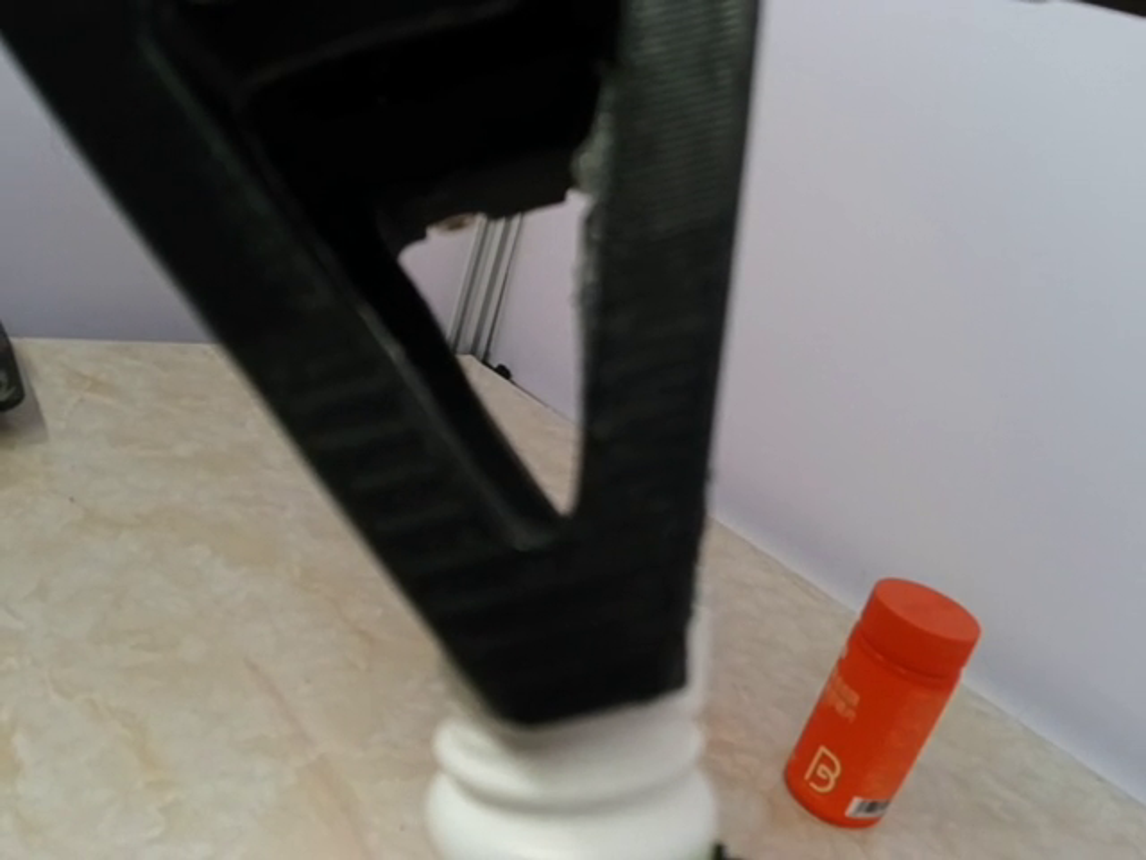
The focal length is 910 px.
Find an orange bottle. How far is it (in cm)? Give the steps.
Position in the image: (887, 699)
Endpoints: (827, 679), (931, 731)
Size in the image = sqrt((931 - 827)^2 + (731 - 679)^2) = 116 px
Actual size: about 5.1 cm
Distance from the camera = focal length * actual size / size in the image = 910 * 5.1 / 116 = 40.0 cm
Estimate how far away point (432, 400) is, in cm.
6.8
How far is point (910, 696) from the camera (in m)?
0.36
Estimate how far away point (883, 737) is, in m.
0.37
